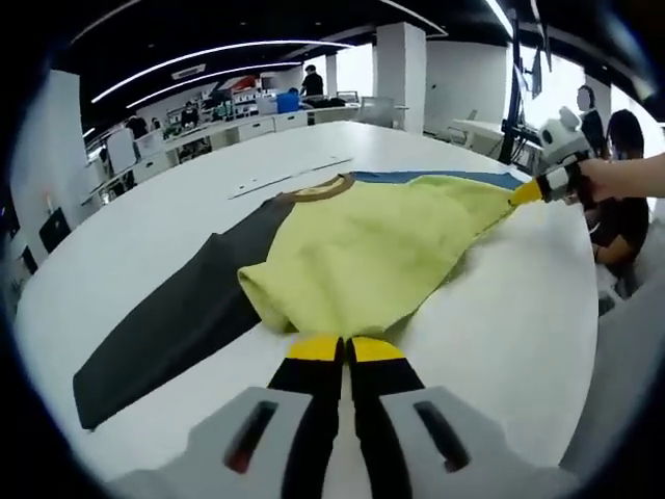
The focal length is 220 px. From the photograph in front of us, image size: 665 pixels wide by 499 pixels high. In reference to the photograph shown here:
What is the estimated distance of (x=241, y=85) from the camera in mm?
4718

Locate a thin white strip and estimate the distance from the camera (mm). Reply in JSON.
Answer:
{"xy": [291, 177], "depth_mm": 417}

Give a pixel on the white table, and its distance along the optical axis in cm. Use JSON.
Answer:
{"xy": [520, 312], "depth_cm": 15.4}

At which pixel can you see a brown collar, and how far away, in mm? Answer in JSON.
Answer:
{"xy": [317, 189], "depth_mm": 348}

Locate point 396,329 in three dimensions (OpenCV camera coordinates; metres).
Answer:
(0.042, 0.067, 0.160)

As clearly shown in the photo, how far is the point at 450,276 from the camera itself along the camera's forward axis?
0.199 meters

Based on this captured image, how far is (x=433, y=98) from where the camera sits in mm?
3763

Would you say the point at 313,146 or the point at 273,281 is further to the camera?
the point at 313,146

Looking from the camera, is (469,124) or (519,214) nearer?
(519,214)

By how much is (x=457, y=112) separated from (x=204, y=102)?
20.188ft

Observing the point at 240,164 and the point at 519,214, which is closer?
the point at 519,214

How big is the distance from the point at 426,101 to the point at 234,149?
4.867 m

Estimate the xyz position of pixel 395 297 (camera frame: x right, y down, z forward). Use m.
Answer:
(0.042, 0.043, 0.170)

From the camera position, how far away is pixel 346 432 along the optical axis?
9.9 centimetres

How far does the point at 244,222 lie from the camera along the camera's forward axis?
285 mm

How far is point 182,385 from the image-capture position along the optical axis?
113mm

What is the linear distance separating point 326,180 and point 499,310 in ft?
1.126

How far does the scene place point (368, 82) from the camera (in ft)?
13.773

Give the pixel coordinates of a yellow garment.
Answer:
(364, 250)

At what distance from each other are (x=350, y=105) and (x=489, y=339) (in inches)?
124.11

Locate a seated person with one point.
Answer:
(623, 208)

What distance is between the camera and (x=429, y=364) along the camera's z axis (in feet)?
0.439
